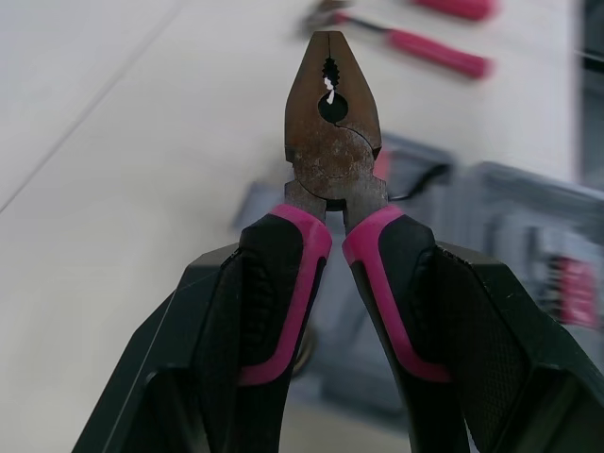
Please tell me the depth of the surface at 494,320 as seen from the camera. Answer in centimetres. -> 6.1 cm.
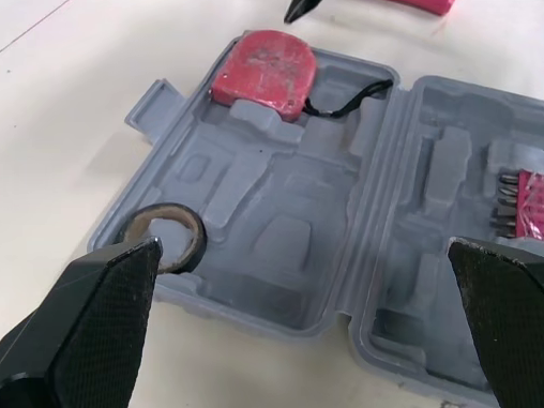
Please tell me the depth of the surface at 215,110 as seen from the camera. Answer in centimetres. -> 28.2 cm.
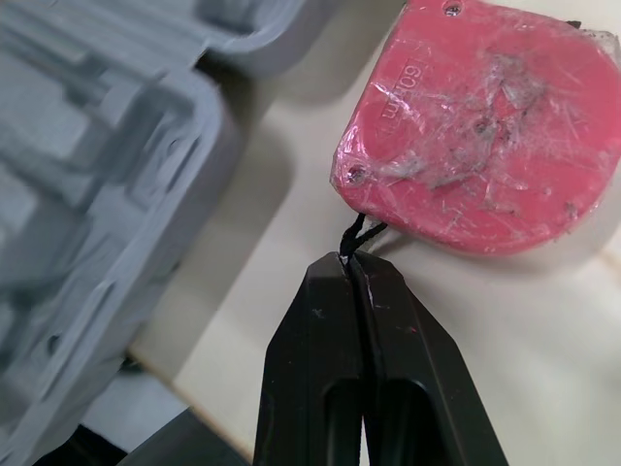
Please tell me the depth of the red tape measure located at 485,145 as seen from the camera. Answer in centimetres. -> 8.3 cm.
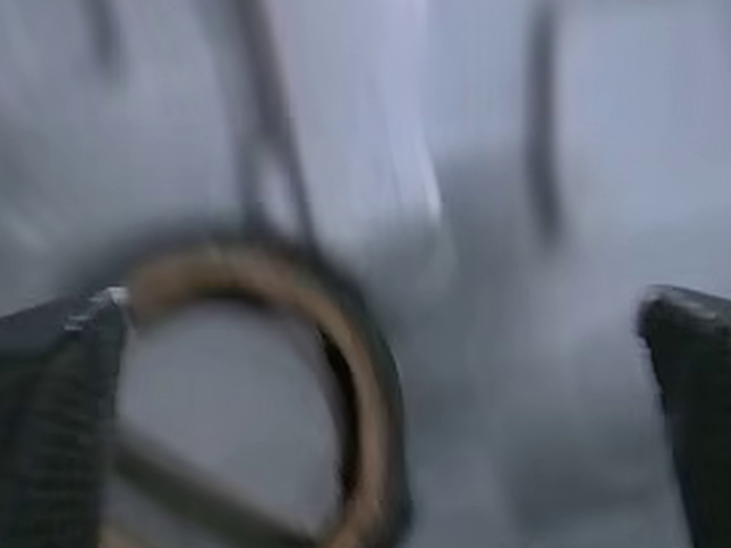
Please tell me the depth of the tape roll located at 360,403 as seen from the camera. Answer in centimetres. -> 11.6 cm.
